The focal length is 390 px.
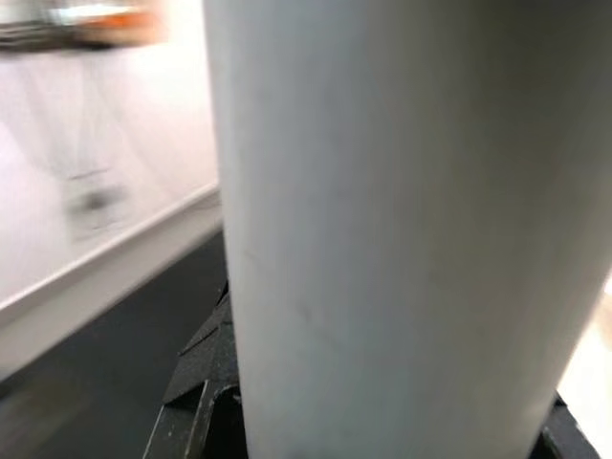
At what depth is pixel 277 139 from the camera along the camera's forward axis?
0.147 feet

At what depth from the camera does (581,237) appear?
0.155 feet

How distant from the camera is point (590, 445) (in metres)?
0.06

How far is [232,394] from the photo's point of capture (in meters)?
0.06

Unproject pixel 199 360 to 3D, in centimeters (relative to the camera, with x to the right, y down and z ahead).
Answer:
(-1.9, 2.4, 6.9)

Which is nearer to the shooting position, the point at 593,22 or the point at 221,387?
the point at 593,22

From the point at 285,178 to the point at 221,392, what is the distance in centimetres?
3.7

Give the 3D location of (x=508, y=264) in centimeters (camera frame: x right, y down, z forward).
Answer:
(2.4, 0.5, 4.6)

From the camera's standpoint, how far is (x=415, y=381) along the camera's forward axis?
0.173 feet

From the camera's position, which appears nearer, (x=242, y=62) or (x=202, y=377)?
(x=242, y=62)

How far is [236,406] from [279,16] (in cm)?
5.6

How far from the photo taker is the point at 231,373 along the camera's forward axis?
6.3cm

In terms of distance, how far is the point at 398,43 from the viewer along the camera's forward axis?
38mm

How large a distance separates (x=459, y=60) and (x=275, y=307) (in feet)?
0.12

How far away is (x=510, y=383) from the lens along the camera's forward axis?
55 millimetres

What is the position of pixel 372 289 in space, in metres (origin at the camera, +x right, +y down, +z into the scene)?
(0.008, 0.008, 0.048)

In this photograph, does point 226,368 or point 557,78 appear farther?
point 226,368

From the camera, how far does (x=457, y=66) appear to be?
38mm
